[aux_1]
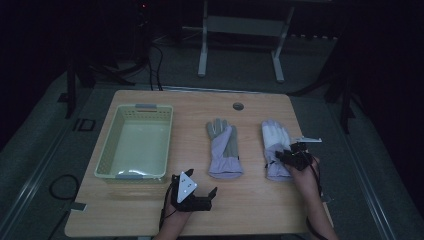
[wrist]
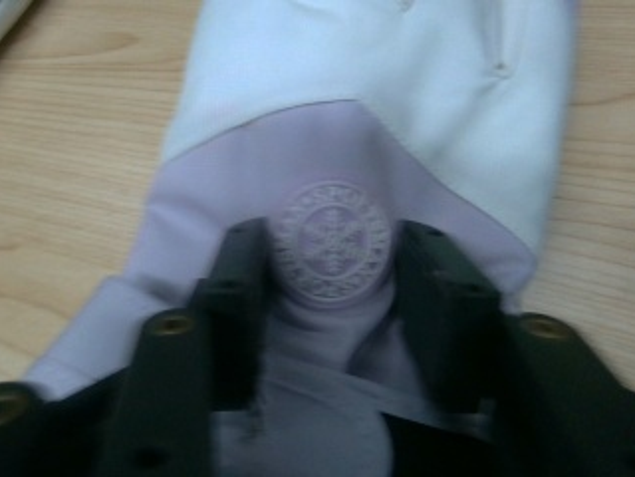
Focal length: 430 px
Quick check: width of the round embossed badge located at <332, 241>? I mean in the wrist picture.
2.7 cm

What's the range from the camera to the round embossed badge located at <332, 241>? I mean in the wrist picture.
9.5 cm

